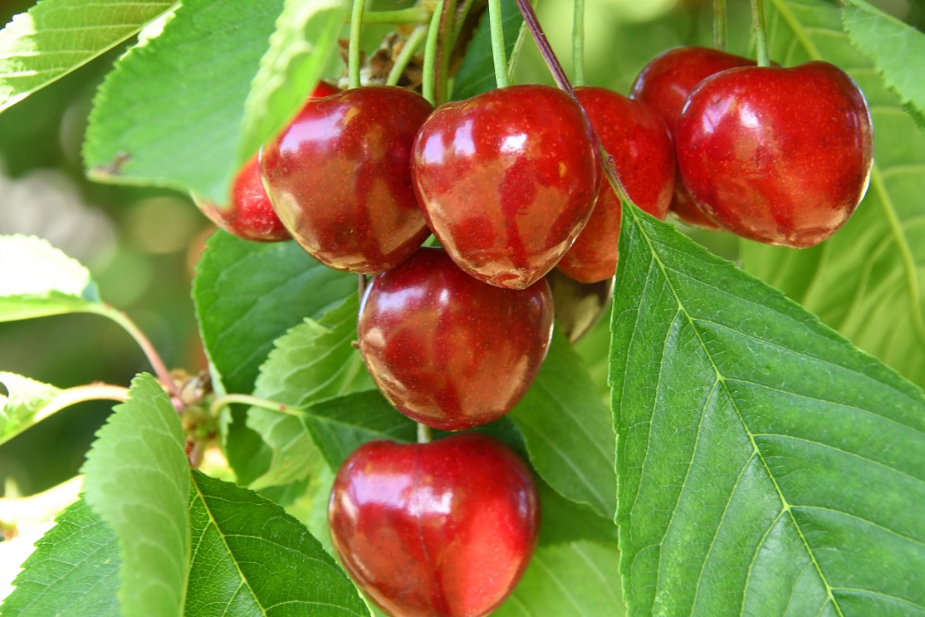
the shaded leaf near <570, 429> / pixel <227, 251> distance (inches): 3
the cherry near <508, 181> z-depth (inches): 6
the shaded leaf near <570, 429> depth from viewpoint (inches): 8
proximity winner the green leaf near <305, 384> vs pixel <124, 92>: pixel <124, 92>
the green leaf near <305, 384> ↔ pixel <527, 350> distance (inches): 2
Euclidean the cherry near <508, 181>–pixel <913, 218> (inches): 4
